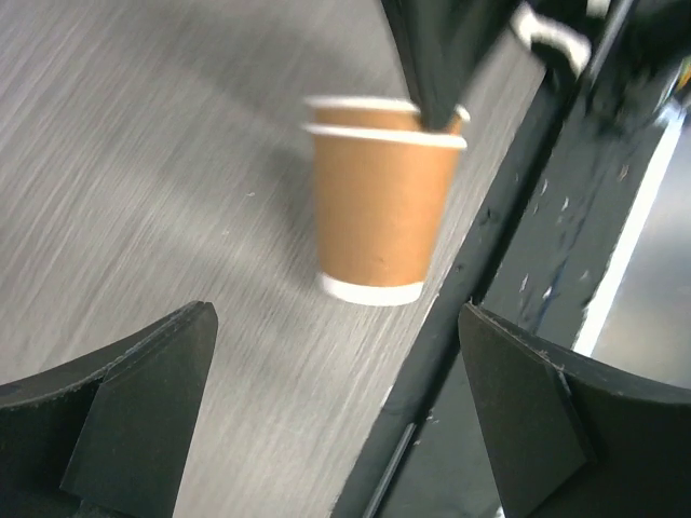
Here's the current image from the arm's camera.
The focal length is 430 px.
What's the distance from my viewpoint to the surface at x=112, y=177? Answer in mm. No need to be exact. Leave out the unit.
292
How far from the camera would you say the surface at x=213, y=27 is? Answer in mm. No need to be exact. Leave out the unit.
315
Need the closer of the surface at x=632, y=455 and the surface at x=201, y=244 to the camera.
surface at x=632, y=455
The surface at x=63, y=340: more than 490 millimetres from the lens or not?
no
